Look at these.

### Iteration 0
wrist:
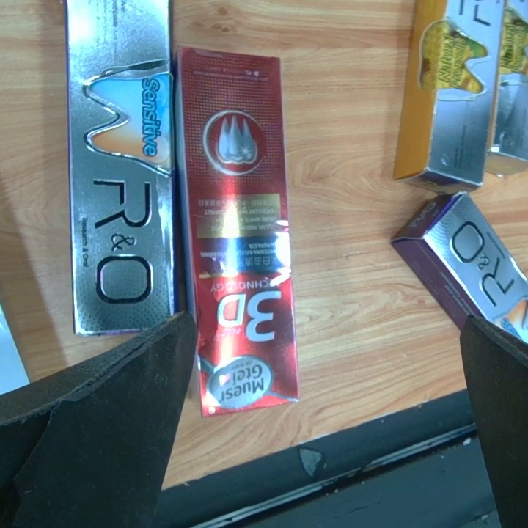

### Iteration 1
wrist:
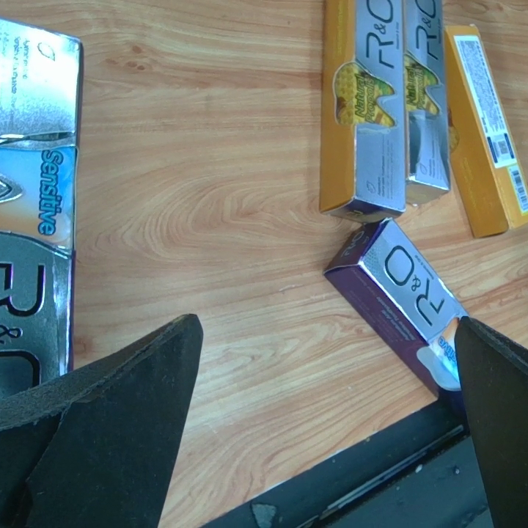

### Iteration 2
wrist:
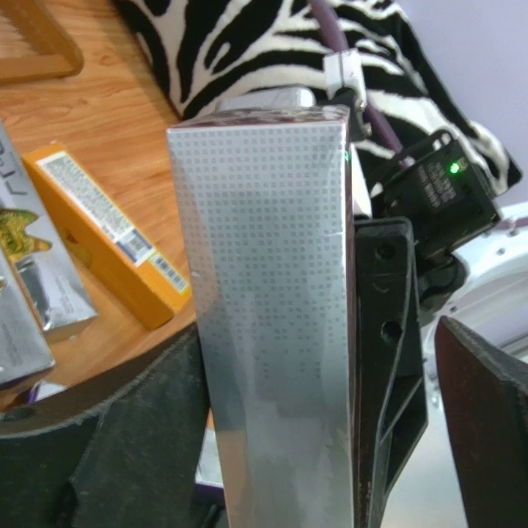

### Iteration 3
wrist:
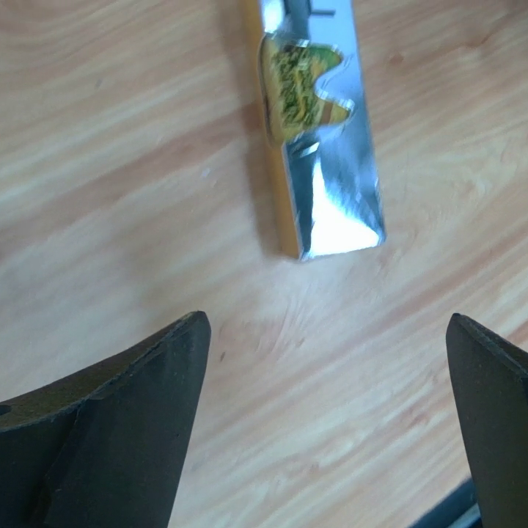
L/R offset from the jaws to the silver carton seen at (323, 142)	0.3 centimeters left
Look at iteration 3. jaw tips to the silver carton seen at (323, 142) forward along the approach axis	11.0 centimeters
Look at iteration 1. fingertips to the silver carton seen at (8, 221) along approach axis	6.2 centimeters
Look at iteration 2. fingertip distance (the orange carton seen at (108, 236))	33.5 centimeters
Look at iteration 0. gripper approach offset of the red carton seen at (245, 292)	7.6 centimeters
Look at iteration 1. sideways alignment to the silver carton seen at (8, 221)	13.7 centimeters left
